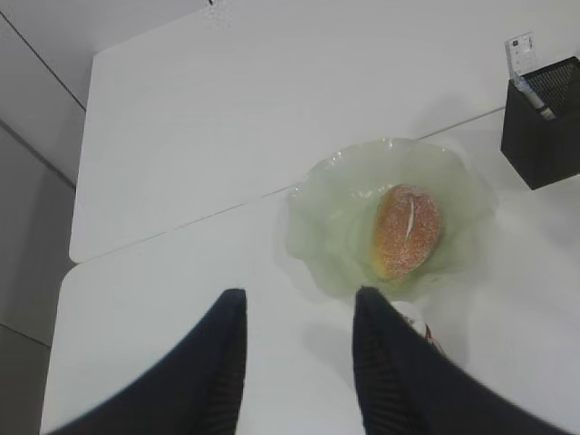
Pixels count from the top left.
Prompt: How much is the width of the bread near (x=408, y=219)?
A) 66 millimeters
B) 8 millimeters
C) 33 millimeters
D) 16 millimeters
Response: A

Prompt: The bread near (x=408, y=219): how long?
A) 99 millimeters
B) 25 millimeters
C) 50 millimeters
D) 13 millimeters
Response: A

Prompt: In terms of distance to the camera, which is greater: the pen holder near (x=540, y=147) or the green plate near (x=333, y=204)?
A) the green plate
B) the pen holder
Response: A

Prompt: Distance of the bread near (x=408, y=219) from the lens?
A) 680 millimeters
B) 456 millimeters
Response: B

